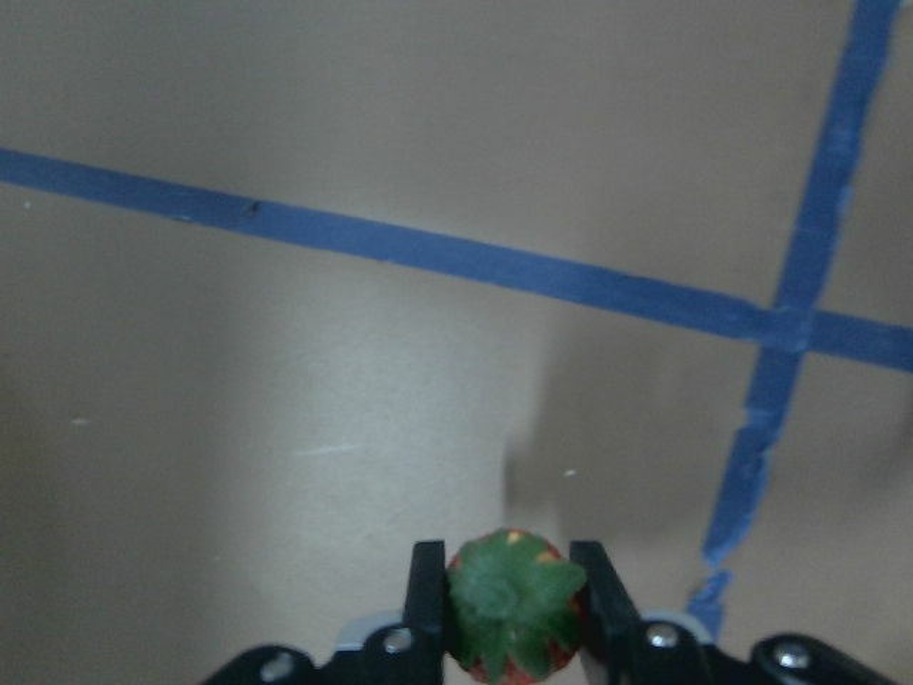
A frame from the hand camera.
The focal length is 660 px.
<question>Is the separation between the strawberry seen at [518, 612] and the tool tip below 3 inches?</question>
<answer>yes</answer>
